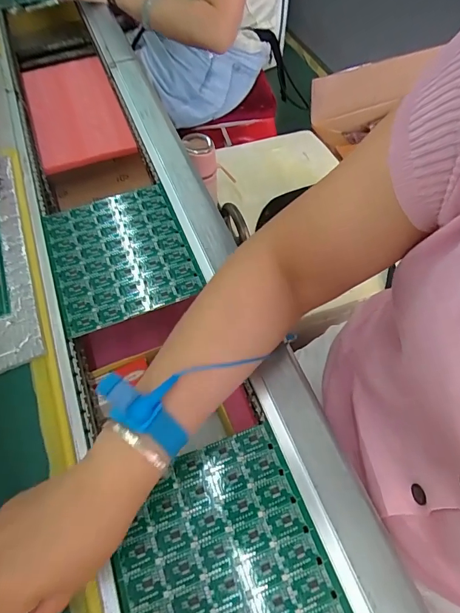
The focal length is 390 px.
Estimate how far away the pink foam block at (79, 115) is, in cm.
67.3
